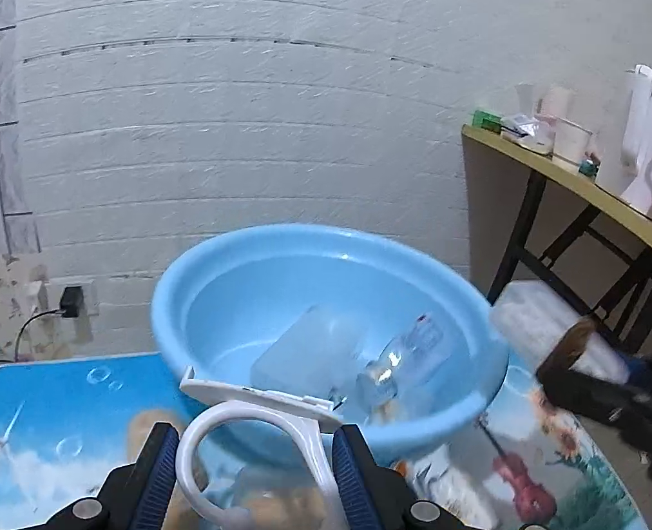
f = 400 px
(1) How far from the camera would you say the spot at pixel (x=296, y=77) is? [millimetres]
Solution: about 675 mm
(2) How far from the camera would you say the spot at pixel (x=446, y=97) is? [millimetres]
Solution: about 771 mm
(3) How far from the camera would you say the spot at pixel (x=435, y=80) is? [millimetres]
Solution: about 747 mm
(4) How far from the camera would you say the spot at pixel (x=81, y=215) is? [millimetres]
Solution: about 666 mm
(5) How far from the camera would you say the spot at pixel (x=121, y=157) is? [millimetres]
Solution: about 644 mm
(6) How far from the camera would you say the spot at pixel (x=76, y=180) is? [millimetres]
Solution: about 632 mm
